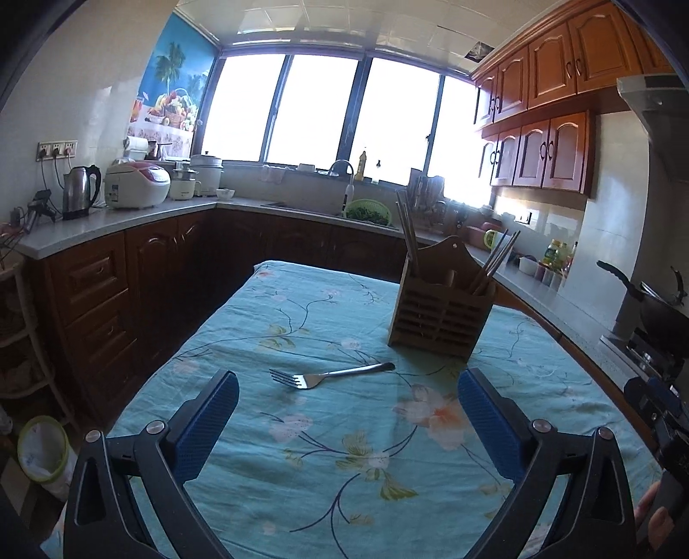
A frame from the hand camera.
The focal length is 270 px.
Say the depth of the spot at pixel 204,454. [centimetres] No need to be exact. Somewhere near 7cm.
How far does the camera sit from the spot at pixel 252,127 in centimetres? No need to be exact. Somewhere near 174cm.
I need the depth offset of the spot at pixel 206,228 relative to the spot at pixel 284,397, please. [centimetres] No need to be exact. Roughly 106cm.
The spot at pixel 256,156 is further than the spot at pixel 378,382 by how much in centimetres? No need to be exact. The spot at pixel 256,156 is 147cm farther back.
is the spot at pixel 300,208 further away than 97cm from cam yes
